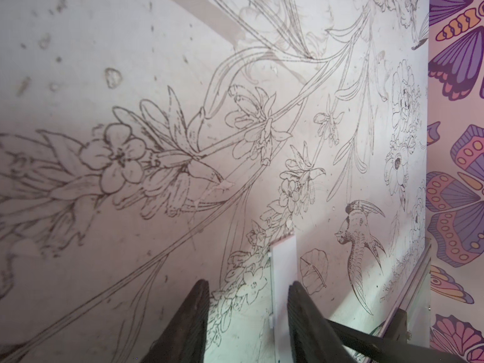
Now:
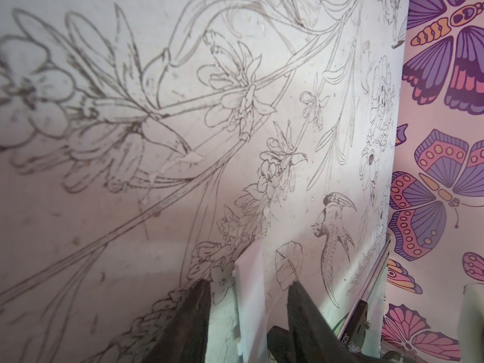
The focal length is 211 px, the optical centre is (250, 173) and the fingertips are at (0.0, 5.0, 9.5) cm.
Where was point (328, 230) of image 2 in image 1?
[353, 237]
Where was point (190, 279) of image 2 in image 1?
[227, 281]
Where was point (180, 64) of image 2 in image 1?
[212, 116]
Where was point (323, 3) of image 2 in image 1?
[331, 32]
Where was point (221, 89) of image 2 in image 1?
[244, 127]
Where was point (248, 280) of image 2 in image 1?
[275, 284]
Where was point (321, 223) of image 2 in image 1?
[345, 231]
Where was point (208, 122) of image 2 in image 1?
[235, 155]
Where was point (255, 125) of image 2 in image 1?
[274, 150]
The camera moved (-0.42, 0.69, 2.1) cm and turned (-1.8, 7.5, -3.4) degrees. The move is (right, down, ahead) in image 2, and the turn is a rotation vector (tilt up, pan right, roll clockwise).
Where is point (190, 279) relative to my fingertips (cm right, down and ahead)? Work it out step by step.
Match in image 1: (227, 281)
Lens distortion: small
With the camera's turn undone = (227, 281) rotated by (1.8, -7.5, 3.4) degrees = (193, 273)
Shift in y = 273 − 279 = -6 px, too small to triangulate
Depth by eye ≈ 9.2 cm
Right of the camera ≈ -2.6 cm
Down from the camera ≈ 4.3 cm
Offset = (right, down, depth) − fingertips = (-2.6, 4.3, 9.2) − (0.0, 5.0, 9.5) = (-2.6, -0.7, -0.3) cm
If I closed now, would that point be between the fingertips? maybe
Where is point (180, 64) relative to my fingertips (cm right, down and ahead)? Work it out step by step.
Match in image 1: (212, 116)
Lens distortion: small
With the camera's turn undone = (212, 116) rotated by (1.8, -7.5, 3.4) degrees = (186, 104)
Shift in y = 104 − 64 = 40 px
Pixels from centre = 104 − 173 = -69 px
Depth = (focal length × move down − pixels from centre × move ahead) / shift = (211 × 0.69 − (-69) × 2.1) / 40 = (145.59 − (-144.9)) / 40 = 290.49 / 40 = 7.3 cm
Right of the camera ≈ -2.4 cm
Down from the camera ≈ -3.5 cm
Offset = (right, down, depth) − fingertips = (-2.4, -3.5, 7.3) − (0.0, 5.0, 9.5) = (-2.4, -8.5, -2.2) cm
If I closed now, would that point be between the fingertips? no
